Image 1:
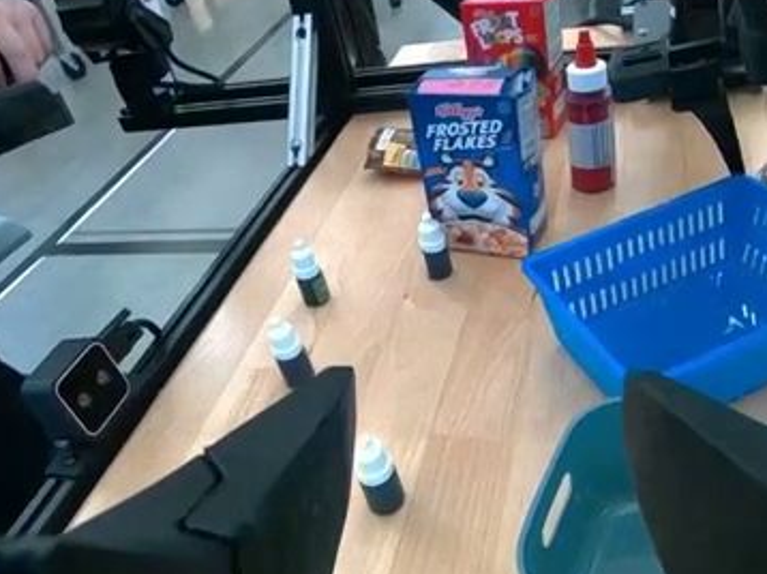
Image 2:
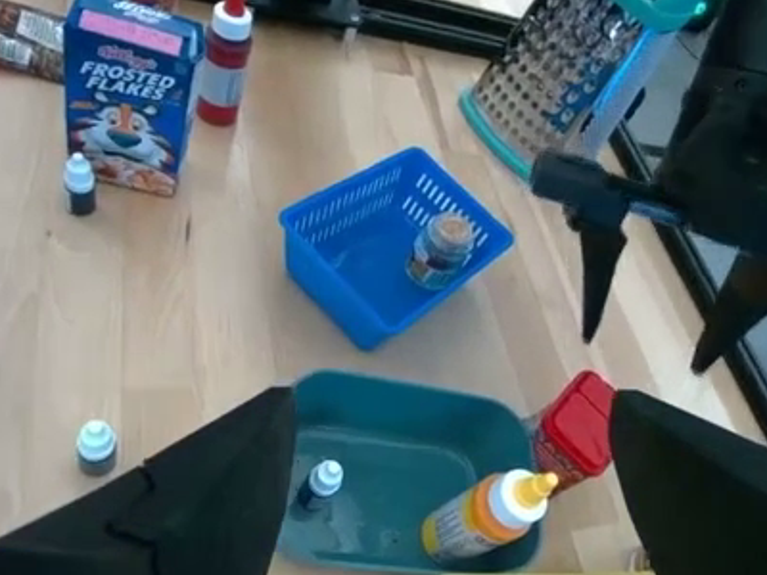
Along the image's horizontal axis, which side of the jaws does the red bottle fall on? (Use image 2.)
left
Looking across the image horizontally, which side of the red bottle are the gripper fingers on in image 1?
left
